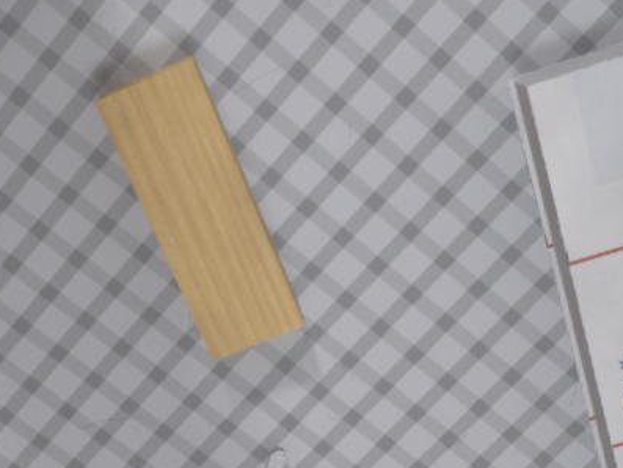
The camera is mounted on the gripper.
In this picture, how far from the camera is the block at pixel (201, 208)?
The block at pixel (201, 208) sits about 0.270 m away.

In this picture, how far from the camera is pixel (24, 145)?
Pixel (24, 145) sits about 0.277 m away.

In this picture, how far from the camera is pixel (430, 5)?
Pixel (430, 5) sits about 0.277 m away.

